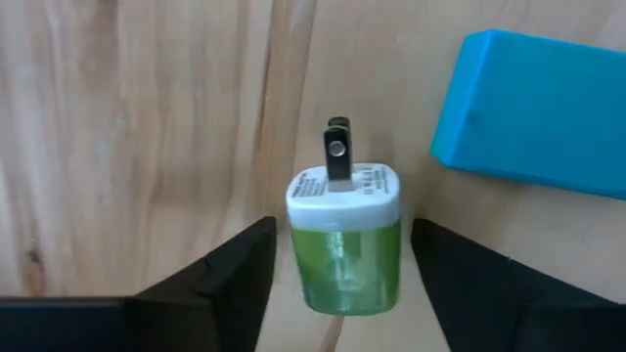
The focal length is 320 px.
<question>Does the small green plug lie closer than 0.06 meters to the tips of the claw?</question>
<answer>yes</answer>
